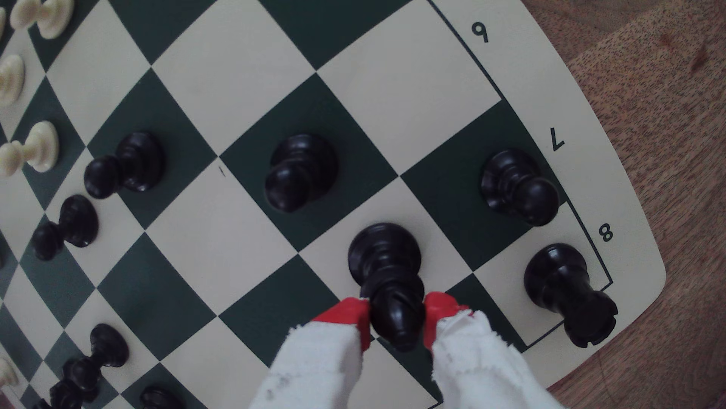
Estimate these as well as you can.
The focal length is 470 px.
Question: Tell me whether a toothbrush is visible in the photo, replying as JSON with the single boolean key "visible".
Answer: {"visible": false}

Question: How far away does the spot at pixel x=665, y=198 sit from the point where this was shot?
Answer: around 131 millimetres

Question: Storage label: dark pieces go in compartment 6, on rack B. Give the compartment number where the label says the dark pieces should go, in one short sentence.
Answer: The dark pieces should go in compartment 6.

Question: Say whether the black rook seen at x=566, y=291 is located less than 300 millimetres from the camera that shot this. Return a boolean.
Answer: true

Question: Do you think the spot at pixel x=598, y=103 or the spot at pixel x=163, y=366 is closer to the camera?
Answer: the spot at pixel x=598, y=103

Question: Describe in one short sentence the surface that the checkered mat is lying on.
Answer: The mat is lying on a brown wooden surface.

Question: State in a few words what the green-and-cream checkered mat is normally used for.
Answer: Playing chess

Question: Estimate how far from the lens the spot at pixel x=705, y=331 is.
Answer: around 150 millimetres

